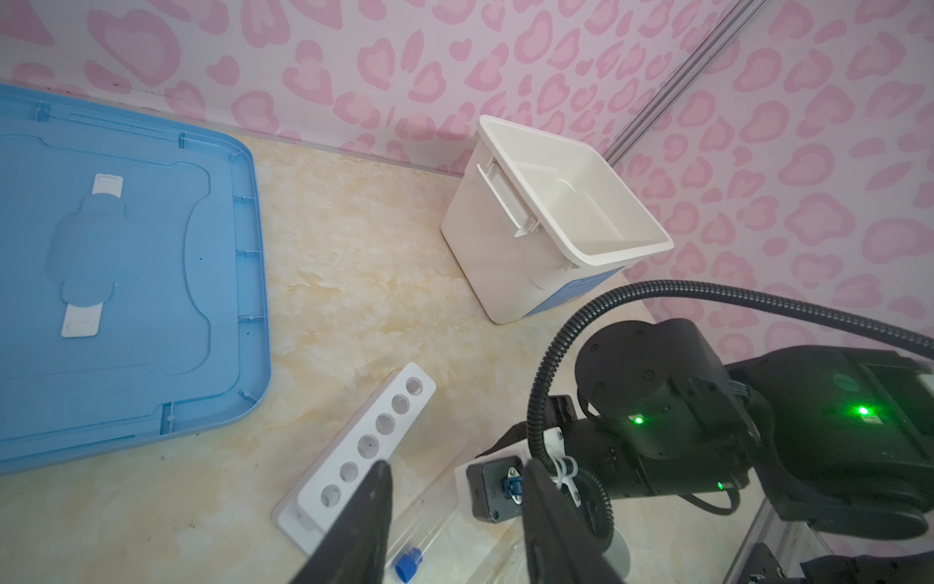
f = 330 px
### If the gripper were to line up with the big white bin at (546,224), would it shift left or right?
a) left
b) right
b) right

### Need depth of the big white bin from the camera.
a) 13.9in
b) 21.8in
c) 34.2in
a) 13.9in

